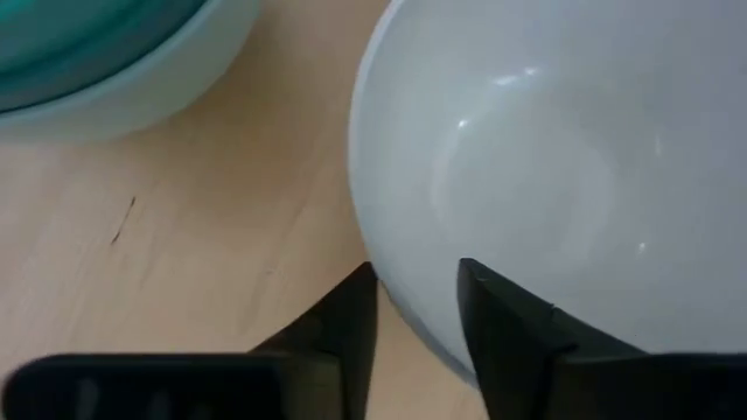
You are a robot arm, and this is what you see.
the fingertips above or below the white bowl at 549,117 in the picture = below
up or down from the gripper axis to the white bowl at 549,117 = up
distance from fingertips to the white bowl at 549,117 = 10.0 centimeters
